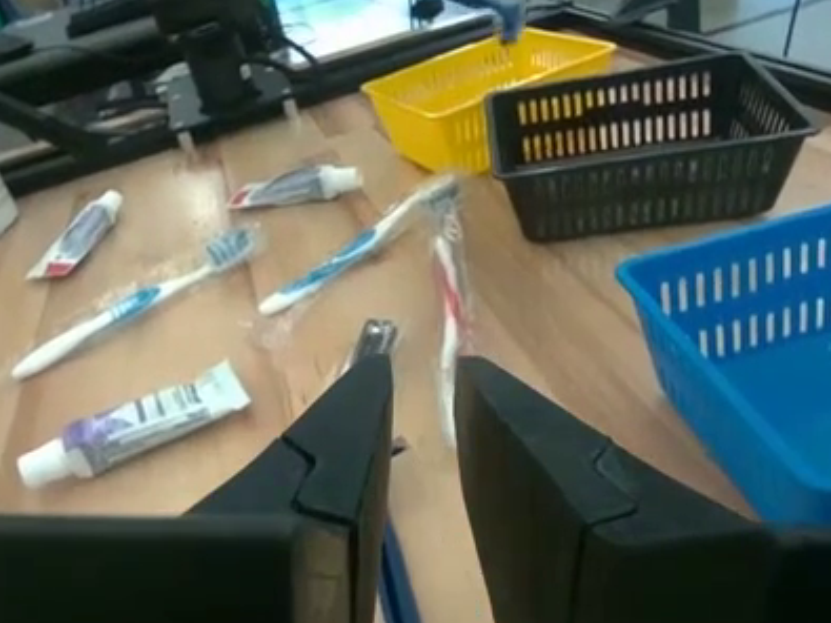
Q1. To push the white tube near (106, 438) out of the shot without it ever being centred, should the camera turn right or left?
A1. right

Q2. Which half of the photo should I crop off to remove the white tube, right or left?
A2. left

